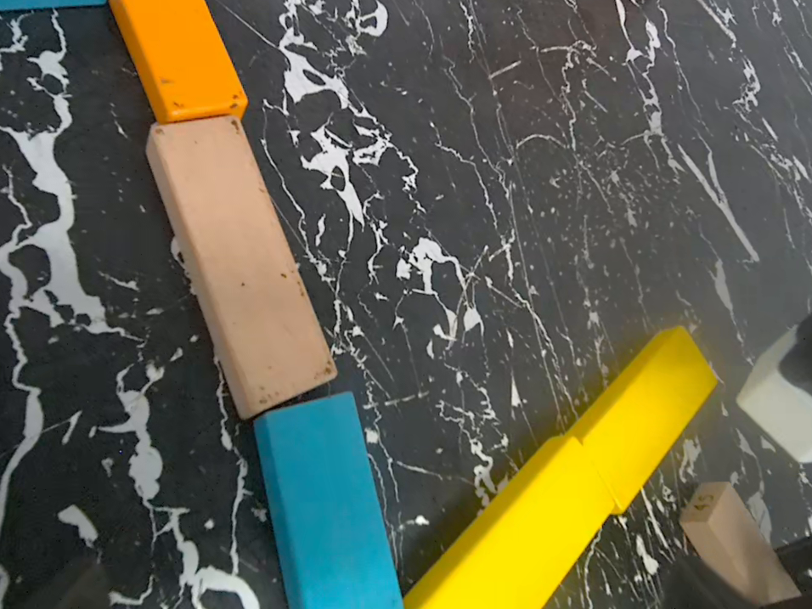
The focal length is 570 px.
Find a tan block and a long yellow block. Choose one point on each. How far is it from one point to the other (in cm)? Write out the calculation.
Tan block: pixel (221, 208), depth ~ 18.0 cm
Long yellow block: pixel (487, 587), depth ~ 17.7 cm
Difference across the image ~ 13.8 cm
Depth difference = 18.0 - 17.7 = 0.3 cm
Straight-line distance = sqrt(difference across the image**2 + depth difference**2) = sqrt(13.8**2 + 0.3**2) = 13.8 cm
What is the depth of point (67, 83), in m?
0.186
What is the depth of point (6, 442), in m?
0.148
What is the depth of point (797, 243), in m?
0.365
